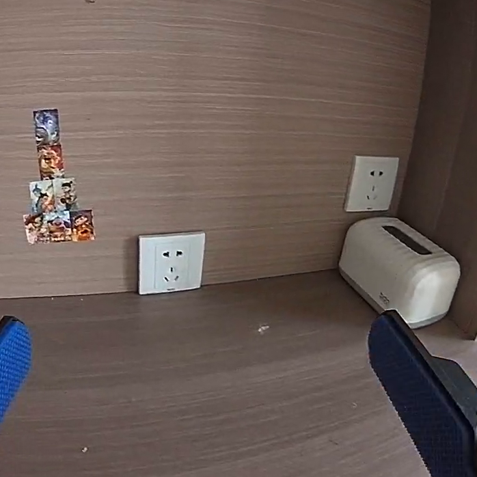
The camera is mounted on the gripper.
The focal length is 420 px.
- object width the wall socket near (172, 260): 82mm.
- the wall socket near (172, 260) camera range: 531mm.
